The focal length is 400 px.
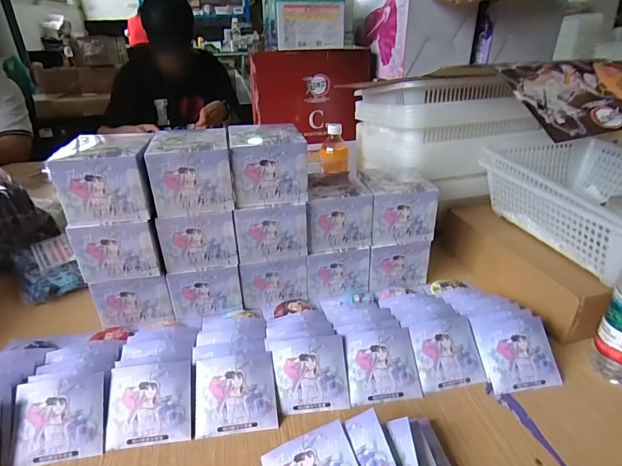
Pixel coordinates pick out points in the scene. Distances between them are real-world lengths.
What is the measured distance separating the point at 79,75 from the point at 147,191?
1.841m

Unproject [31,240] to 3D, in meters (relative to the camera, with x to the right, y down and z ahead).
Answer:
(-0.540, 0.015, 0.772)

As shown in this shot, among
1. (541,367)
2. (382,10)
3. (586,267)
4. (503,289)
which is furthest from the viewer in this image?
(382,10)

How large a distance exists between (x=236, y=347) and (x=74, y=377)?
0.603 feet

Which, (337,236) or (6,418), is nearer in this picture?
(6,418)

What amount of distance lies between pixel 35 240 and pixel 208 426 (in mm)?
570

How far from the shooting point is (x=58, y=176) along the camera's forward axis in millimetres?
492

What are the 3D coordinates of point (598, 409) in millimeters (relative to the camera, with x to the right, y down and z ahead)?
(344, 211, 477)

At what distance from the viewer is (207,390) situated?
0.466 meters

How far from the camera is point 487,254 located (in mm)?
703

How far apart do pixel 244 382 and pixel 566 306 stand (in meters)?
0.447

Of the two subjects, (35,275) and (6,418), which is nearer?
(6,418)

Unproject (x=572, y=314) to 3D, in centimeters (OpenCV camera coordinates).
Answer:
(35.7, 11.2, 54.7)

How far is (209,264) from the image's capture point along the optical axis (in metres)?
0.590

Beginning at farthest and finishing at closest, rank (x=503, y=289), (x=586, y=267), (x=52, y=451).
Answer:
(x=503, y=289) → (x=586, y=267) → (x=52, y=451)

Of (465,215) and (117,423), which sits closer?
(117,423)

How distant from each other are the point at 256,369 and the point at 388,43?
75.8cm

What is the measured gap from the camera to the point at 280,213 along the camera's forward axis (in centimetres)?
58.1

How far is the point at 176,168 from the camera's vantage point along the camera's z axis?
1.689ft

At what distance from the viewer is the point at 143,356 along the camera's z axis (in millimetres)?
502

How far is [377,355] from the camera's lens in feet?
1.645

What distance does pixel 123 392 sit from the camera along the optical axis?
1.506 ft

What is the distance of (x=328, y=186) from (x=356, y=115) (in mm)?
315
